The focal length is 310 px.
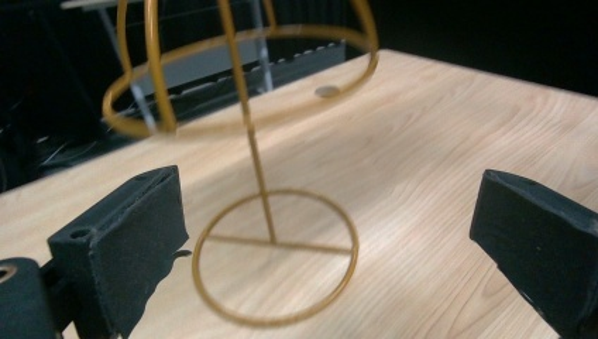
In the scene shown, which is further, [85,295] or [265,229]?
[265,229]

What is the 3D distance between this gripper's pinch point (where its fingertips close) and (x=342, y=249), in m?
0.190

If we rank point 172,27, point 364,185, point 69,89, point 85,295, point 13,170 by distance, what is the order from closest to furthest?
1. point 85,295
2. point 364,185
3. point 13,170
4. point 69,89
5. point 172,27

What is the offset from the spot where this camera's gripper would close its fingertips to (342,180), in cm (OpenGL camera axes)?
(4.2, -0.5, -25.7)

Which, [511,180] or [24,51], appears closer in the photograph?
[511,180]

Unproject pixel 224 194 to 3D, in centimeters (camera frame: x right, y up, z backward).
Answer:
(-9.0, -2.9, -37.1)

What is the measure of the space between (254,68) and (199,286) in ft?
7.128

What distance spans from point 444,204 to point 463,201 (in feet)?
0.066

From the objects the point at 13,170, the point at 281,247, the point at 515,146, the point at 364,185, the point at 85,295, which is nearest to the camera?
the point at 85,295

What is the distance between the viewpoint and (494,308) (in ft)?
0.764

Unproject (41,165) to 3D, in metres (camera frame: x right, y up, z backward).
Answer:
(-1.322, 0.020, -1.558)

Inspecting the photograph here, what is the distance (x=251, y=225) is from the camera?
326 millimetres

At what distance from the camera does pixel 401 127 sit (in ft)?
1.487

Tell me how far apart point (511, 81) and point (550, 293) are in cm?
60.3

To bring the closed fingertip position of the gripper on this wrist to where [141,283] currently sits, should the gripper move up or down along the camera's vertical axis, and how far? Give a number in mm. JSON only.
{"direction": "down", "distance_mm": 19}

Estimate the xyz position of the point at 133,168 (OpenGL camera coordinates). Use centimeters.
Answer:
(-23.5, 0.2, -43.2)

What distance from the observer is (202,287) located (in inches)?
10.62

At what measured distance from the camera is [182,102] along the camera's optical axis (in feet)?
6.672

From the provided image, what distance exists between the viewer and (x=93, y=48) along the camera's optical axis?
1.471 meters

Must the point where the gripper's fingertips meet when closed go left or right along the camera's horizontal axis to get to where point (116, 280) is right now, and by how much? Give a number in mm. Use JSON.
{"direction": "left", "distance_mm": 47}

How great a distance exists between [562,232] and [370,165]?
32.5cm

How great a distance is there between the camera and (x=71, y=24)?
1378 mm

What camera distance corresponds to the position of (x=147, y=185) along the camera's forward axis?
0.076 metres

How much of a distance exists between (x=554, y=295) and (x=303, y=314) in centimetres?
20.2

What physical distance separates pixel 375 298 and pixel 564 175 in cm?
27.1

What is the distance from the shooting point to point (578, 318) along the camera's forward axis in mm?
62

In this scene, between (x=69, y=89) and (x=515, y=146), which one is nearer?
(x=515, y=146)
